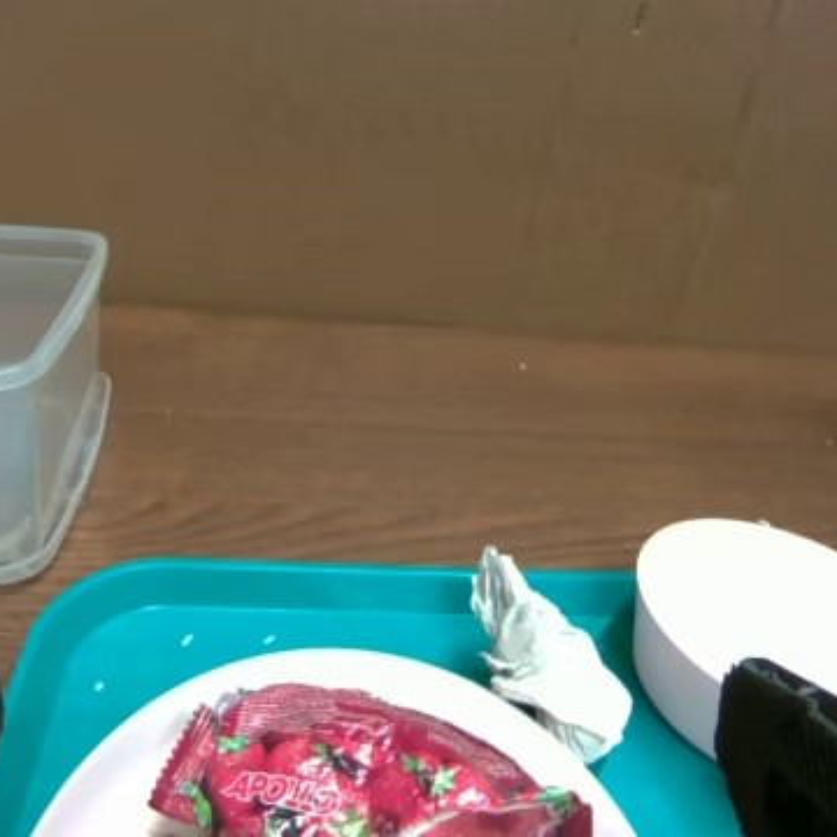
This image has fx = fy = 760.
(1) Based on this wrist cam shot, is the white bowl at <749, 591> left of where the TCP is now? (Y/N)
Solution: N
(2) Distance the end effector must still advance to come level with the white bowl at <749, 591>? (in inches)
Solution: 8 in more.
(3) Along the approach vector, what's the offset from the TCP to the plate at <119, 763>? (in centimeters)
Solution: The plate at <119, 763>: 10 cm.
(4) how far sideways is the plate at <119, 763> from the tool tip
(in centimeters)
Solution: Roughly 8 cm to the left for the plate at <119, 763>.
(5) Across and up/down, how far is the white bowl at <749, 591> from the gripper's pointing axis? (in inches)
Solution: To center the white bowl at <749, 591> on the tool axis, the gripper moves 7 in to the right and 6 in down.
